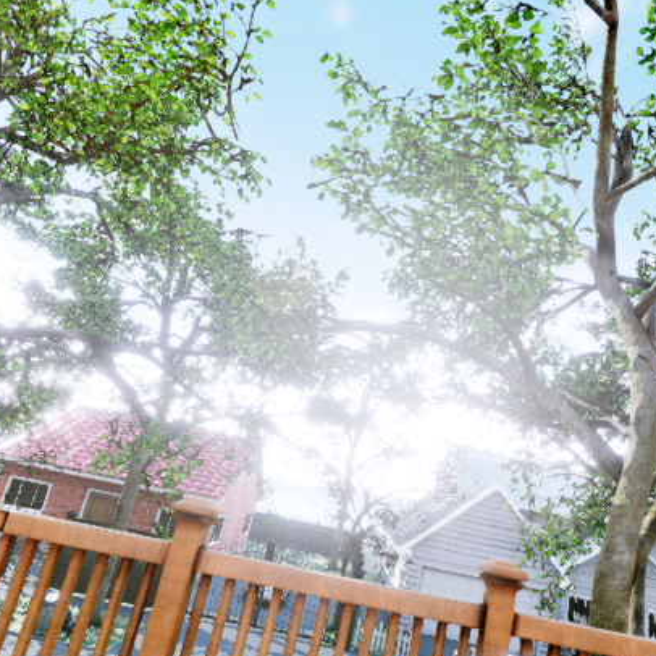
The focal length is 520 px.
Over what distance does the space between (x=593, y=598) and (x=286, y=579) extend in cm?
604

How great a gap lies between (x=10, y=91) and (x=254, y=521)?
3634cm

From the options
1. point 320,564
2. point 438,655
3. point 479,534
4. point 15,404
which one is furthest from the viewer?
point 320,564

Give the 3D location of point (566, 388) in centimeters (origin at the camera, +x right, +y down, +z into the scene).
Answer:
(868, 224, 1761)

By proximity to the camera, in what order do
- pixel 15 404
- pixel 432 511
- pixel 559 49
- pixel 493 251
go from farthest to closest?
pixel 432 511, pixel 15 404, pixel 559 49, pixel 493 251

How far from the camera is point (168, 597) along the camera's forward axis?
172 centimetres

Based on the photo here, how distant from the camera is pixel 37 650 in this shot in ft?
44.3

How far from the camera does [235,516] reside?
1123 inches

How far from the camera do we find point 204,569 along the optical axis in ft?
5.75

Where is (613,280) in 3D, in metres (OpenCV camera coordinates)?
(4.63, -0.75, 7.90)

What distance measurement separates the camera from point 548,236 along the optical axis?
6.81m

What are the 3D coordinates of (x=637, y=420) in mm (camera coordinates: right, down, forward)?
(4281, 1292, 6546)

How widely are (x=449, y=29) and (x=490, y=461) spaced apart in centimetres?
3087

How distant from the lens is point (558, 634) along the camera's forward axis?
5.23ft

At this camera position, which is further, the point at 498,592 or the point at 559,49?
the point at 559,49

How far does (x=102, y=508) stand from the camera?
24.8m

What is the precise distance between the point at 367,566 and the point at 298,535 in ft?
19.9

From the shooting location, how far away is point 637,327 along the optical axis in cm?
718

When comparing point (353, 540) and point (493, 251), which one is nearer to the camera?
point (493, 251)

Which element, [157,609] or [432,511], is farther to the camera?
[432,511]

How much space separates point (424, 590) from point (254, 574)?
2044 cm

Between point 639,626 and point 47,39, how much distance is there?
19992 millimetres

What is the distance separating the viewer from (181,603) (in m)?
1.72
